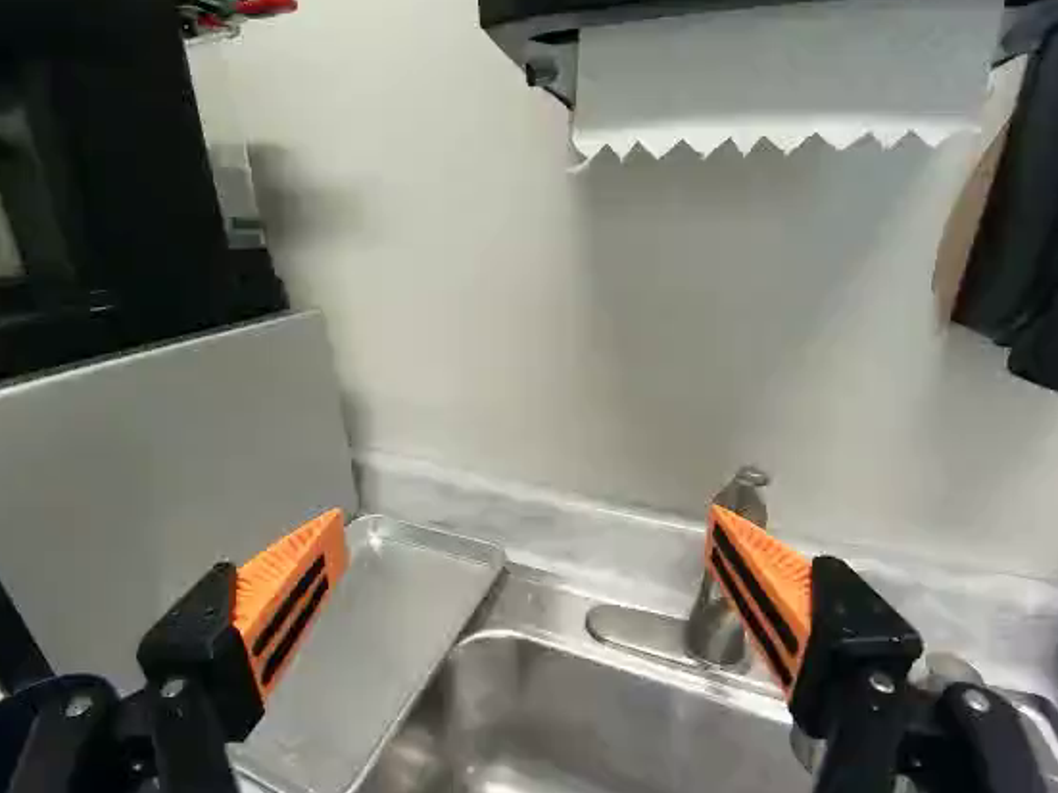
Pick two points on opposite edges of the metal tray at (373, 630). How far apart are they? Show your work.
Actual size ~ 32.5 cm
Edges: (274, 790), (435, 531)
Size in the image = sqrt((435 - 274)**2 + (790 - 531)**2) = 305 px
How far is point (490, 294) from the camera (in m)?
0.54
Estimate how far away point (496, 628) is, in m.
0.52
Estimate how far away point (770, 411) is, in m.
0.48
